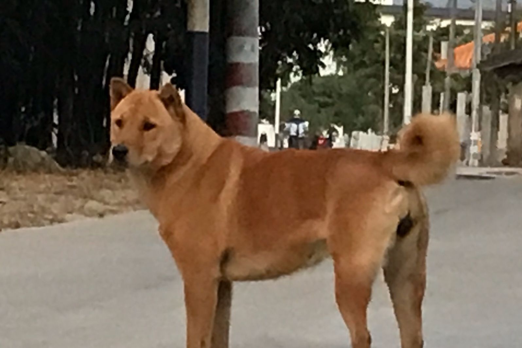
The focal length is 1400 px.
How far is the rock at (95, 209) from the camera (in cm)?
1422.7
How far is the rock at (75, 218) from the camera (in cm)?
1357.0
